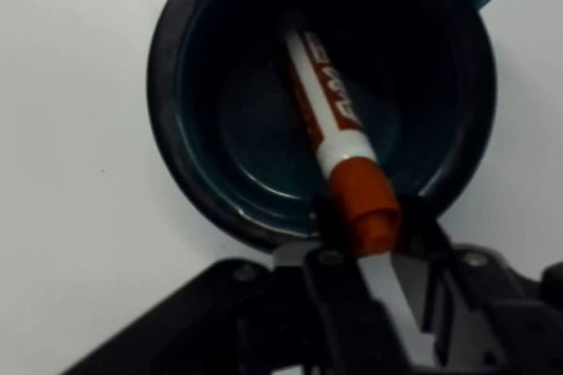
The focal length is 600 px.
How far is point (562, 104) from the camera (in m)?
0.258
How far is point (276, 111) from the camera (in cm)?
23.9
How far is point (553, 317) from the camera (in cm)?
10.0
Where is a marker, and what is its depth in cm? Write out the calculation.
Pixel: (340, 125)
Opposite edges: (314, 153), (365, 133)
Size in pixels = √((365 − 314)² + (153 − 133)²) = 55 px
True size ≈ 1.7 cm
Distance = focal length × true size ÷ size in pixels = 600 × 1.7 ÷ 55 = 18.5 cm
